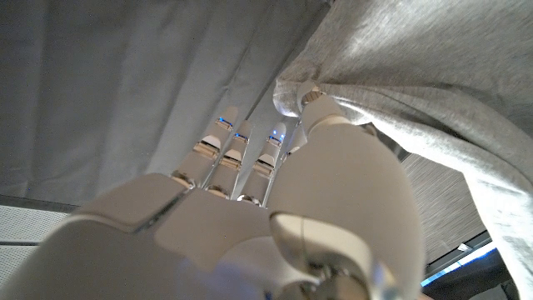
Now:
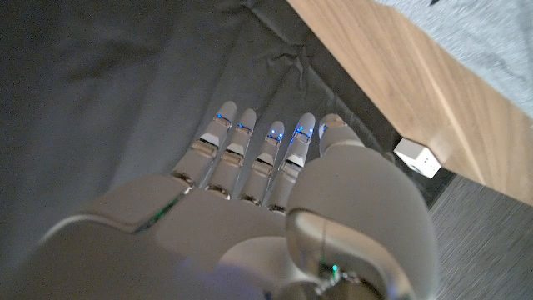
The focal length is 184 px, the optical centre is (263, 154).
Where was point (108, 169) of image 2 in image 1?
[173, 86]
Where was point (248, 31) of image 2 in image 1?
out of view
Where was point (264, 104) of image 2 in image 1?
[294, 41]
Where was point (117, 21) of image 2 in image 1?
out of view
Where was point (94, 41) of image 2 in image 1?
out of view
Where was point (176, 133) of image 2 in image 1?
[224, 61]
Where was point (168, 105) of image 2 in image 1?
[221, 35]
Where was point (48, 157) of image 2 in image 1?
[132, 72]
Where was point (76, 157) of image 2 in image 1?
[151, 73]
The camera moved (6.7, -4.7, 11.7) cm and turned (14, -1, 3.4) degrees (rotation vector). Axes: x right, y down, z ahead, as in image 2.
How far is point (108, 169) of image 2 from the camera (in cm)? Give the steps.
In image 1: (173, 86)
Lens distortion: small, but non-square pixels can throw off triangulation
Depth by eye ≈ 31.2 cm
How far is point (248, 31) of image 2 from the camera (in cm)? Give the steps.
In image 1: out of view, so can't triangulate
Depth by eye ≈ 30.1 cm
